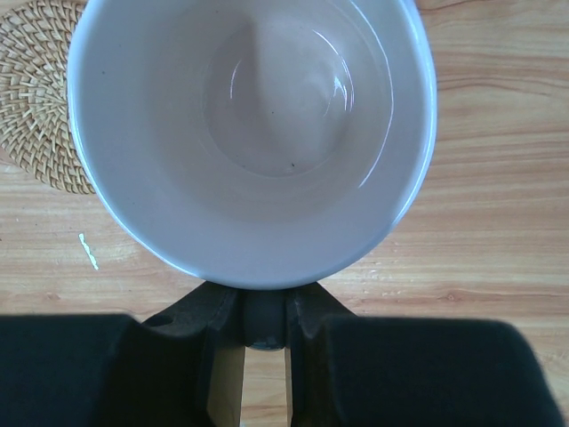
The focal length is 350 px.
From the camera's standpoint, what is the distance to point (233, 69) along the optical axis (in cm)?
14.0

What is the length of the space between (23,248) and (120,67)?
0.193 meters

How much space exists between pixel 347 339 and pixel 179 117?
0.107 m

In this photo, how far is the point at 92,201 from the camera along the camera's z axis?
0.209 metres

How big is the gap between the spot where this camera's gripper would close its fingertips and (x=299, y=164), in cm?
4.2

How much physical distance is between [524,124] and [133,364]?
211 millimetres

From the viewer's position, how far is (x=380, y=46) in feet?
0.298

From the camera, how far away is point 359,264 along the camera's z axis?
21.1 cm

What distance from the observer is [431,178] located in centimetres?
19.1

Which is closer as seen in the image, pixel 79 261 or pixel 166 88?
pixel 166 88

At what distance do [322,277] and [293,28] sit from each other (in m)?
0.099

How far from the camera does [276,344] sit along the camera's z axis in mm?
100

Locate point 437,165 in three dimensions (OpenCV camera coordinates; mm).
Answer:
(86, -25, 189)

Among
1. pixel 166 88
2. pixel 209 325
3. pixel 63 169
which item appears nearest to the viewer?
pixel 209 325

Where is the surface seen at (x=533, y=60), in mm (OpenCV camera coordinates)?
(125, -75, 170)

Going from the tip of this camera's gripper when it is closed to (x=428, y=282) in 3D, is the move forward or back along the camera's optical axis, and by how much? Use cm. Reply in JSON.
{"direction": "forward", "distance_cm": 6.2}

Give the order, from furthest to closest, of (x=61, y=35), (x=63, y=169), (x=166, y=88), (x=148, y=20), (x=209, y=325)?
1. (x=63, y=169)
2. (x=61, y=35)
3. (x=166, y=88)
4. (x=148, y=20)
5. (x=209, y=325)

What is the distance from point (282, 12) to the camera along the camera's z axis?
13.2 cm

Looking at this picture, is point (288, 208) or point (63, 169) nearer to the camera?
point (288, 208)

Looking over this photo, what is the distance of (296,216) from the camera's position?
11.3 cm

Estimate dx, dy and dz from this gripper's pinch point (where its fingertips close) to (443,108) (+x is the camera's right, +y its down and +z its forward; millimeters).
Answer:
(91, -73, 30)

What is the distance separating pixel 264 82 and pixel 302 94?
0.017 meters

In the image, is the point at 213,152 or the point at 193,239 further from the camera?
the point at 213,152

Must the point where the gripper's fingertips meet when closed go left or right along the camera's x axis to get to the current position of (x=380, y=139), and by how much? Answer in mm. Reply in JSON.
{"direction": "right", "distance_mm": 34}

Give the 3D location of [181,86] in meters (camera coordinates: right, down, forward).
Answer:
(-0.034, -0.043, 0.118)

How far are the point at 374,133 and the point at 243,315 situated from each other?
0.218 feet

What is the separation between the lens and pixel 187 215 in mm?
105
